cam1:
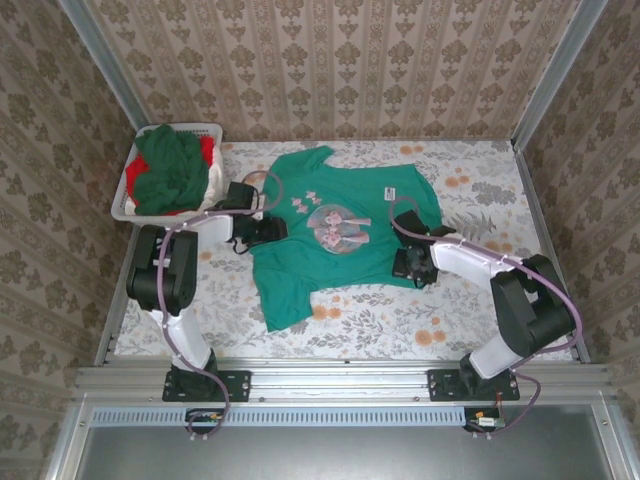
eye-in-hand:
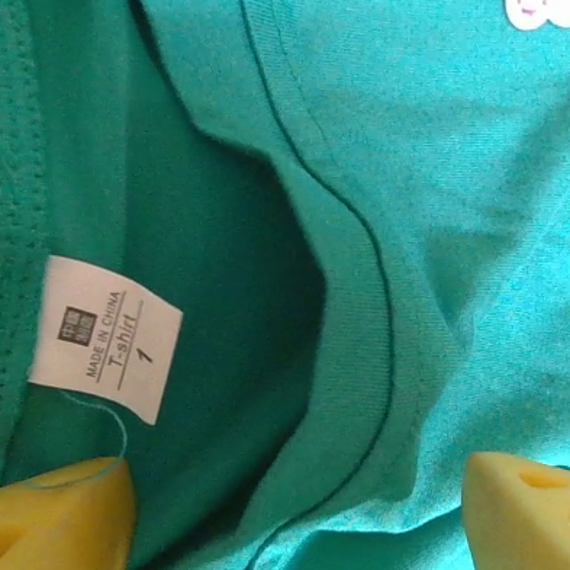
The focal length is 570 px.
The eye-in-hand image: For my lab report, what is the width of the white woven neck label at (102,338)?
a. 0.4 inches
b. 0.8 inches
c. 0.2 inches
b
